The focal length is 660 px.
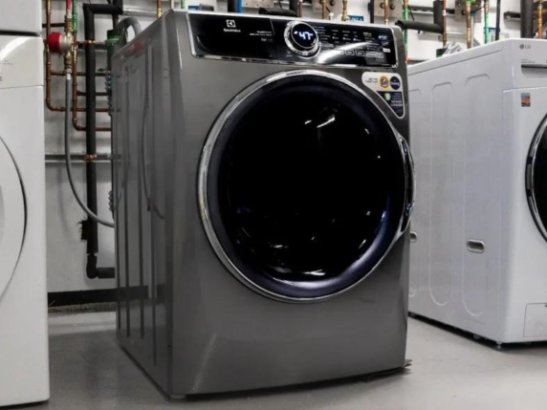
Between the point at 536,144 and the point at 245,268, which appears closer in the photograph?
the point at 245,268

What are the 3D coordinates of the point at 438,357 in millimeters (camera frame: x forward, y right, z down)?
(1963, 492, 457)

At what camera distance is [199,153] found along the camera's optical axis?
151 centimetres

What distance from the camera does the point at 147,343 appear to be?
176cm

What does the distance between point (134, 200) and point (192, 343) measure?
0.51m

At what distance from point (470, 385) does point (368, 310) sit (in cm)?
33

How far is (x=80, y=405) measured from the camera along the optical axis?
156 cm

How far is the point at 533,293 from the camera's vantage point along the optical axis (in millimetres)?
1987

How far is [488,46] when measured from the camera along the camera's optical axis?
203 centimetres

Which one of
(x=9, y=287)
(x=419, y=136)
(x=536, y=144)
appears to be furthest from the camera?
(x=419, y=136)

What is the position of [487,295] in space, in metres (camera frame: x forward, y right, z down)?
(2.05, 0.66, 0.28)

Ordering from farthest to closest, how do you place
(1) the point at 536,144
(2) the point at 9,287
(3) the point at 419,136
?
(3) the point at 419,136
(1) the point at 536,144
(2) the point at 9,287

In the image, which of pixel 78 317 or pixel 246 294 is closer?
pixel 246 294

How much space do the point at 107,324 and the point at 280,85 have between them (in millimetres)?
1279

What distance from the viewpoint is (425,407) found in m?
1.55

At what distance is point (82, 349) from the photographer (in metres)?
2.07

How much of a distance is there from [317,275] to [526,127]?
832mm

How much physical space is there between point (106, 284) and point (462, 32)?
80.5 inches

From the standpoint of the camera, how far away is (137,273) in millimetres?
1841

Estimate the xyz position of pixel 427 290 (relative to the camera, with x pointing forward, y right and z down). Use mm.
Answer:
(2358, 554, 305)

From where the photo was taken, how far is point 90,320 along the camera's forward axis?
8.07ft

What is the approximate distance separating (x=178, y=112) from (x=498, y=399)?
104cm

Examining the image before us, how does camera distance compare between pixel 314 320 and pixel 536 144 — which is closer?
pixel 314 320
